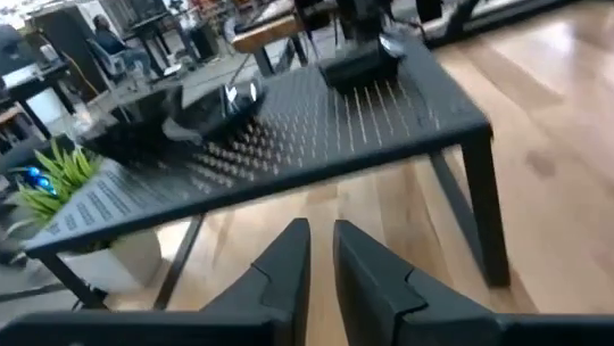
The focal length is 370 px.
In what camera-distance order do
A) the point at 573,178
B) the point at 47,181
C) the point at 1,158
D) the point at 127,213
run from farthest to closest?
the point at 1,158 > the point at 47,181 > the point at 573,178 > the point at 127,213

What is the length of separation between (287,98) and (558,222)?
0.787 ft

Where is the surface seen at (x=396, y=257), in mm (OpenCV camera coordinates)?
(19, 18, 81)

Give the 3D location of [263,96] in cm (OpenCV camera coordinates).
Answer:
(-4.2, -7.3, 35.2)

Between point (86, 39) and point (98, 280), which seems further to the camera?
point (86, 39)

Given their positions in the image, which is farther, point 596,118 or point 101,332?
point 596,118

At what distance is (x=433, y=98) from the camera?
0.235 meters

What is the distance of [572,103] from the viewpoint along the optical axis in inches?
16.13

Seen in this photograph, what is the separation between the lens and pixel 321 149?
228 mm

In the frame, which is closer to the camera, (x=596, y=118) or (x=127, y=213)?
(x=127, y=213)

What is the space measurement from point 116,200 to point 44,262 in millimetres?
74

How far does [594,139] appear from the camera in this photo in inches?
13.86

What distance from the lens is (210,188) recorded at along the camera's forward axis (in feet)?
0.771

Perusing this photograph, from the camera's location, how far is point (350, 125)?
242mm

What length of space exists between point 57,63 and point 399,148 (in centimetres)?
377.5

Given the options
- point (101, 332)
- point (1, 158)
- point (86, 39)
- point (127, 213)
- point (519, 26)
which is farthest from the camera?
point (86, 39)

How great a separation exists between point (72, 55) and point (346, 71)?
3.669m

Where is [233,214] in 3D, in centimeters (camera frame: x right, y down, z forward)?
(-9.0, 5.1, 44.9)

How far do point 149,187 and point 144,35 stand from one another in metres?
3.774

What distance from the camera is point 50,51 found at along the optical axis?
3.141 m

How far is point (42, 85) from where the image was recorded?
3.005 metres

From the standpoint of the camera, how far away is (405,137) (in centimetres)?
20.9

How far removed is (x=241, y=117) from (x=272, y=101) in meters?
0.033
